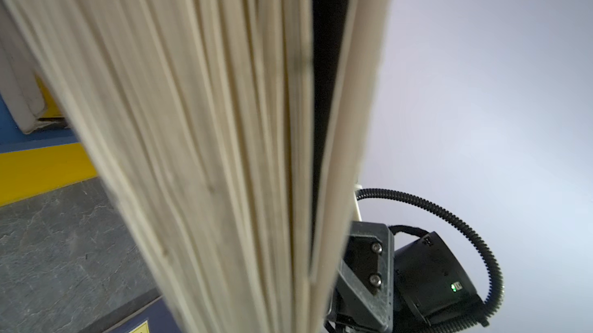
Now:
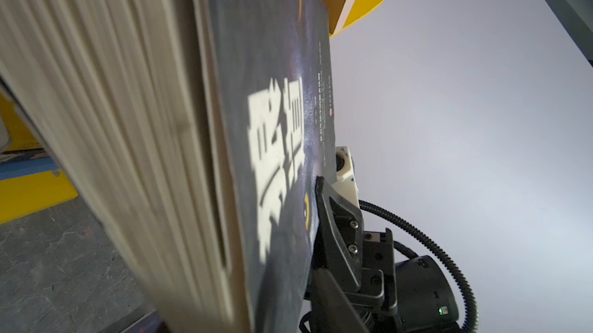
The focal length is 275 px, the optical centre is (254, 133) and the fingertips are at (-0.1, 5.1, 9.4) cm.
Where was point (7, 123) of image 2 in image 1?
[42, 89]
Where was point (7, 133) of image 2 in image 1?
[43, 99]
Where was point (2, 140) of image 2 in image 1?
[38, 106]
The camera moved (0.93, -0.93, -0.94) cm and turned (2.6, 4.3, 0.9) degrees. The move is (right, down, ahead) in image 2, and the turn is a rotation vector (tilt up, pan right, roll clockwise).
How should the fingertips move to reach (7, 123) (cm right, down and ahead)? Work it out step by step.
Same point in image 1: (42, 89)
Lens distortion: small, but non-square pixels can throw off triangulation
Depth by eye ≈ 15.8 cm
Right of the camera = (x - centre x) · depth / focal length = (7 - 254) · 15.8 / 275 = -14.2 cm
Down from the camera = (y - centre y) · depth / focal length = (123 - 133) · 15.8 / 275 = -0.6 cm
From the fingertips = (right, down, depth) - fingertips = (-14.2, -0.6, 15.8) - (-0.1, 5.1, 9.4) = (-14.1, -5.7, 6.4) cm
Would closing now pinch that exact spot? no
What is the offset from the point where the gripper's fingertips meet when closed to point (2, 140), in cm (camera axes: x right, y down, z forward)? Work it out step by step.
Same point in image 1: (38, 106)
Lens distortion: small, but non-square pixels can throw off triangulation
Depth by eye ≈ 15.6 cm
Right of the camera = (x - centre x) · depth / focal length = (2 - 254) · 15.6 / 275 = -14.3 cm
Down from the camera = (y - centre y) · depth / focal length = (140 - 133) · 15.6 / 275 = 0.4 cm
From the fingertips = (right, down, depth) - fingertips = (-14.3, 0.4, 15.6) - (-0.1, 5.1, 9.4) = (-14.2, -4.7, 6.2) cm
Would closing now pinch that exact spot? no
